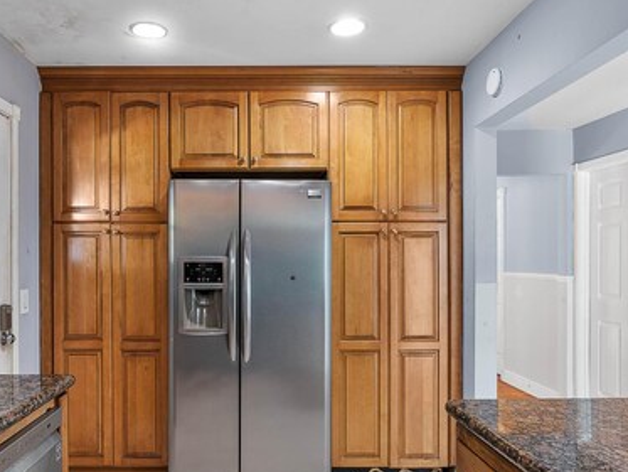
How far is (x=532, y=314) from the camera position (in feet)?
17.0

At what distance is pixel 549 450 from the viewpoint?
112cm

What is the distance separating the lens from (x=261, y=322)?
9.00 feet

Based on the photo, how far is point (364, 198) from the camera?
3061 mm

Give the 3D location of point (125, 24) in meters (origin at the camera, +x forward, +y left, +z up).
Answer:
(2.38, 0.92, 1.02)

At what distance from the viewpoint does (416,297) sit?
3069 millimetres

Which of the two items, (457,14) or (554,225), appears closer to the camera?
(457,14)

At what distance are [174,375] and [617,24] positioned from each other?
2.43 m

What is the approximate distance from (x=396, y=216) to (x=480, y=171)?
0.52m

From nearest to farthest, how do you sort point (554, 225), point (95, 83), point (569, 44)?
point (569, 44), point (95, 83), point (554, 225)

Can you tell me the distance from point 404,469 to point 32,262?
253 cm

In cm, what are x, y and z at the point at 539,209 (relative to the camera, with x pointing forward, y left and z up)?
(507, -211, 24)

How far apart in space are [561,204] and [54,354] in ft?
14.1

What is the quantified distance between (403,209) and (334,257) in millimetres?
505

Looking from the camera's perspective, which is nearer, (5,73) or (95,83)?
(5,73)

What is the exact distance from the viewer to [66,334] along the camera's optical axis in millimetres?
2799

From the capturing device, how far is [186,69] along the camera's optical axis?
292 cm

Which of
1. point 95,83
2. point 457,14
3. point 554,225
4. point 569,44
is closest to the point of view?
point 569,44

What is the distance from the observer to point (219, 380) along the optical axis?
8.82 feet

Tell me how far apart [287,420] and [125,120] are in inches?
78.3

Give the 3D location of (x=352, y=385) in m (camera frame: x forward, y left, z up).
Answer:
(2.98, -0.22, -0.89)

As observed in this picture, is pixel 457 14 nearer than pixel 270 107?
Yes

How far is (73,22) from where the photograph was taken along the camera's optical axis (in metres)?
2.34
